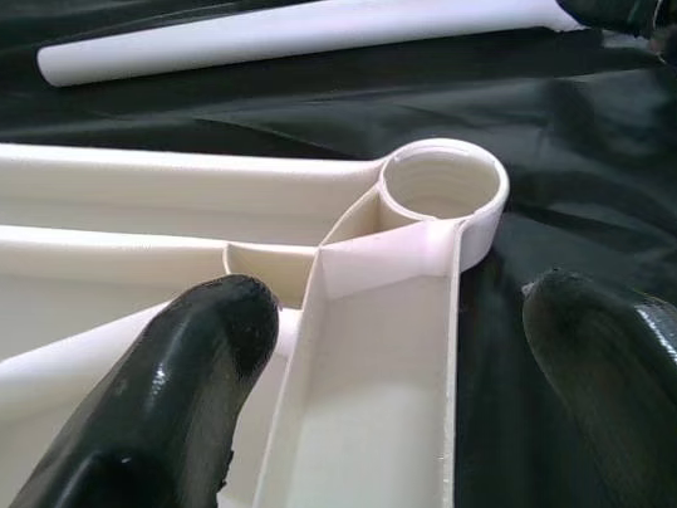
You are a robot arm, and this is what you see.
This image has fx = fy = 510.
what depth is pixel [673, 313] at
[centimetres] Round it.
Estimated at 7 centimetres.
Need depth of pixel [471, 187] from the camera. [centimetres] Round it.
Pixel [471, 187] sits about 26 centimetres away.
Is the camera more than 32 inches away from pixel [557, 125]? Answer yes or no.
No
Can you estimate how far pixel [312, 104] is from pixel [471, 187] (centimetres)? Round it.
About 15 centimetres.
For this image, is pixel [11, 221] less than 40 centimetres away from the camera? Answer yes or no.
Yes
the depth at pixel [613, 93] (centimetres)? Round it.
Maybe 35 centimetres.
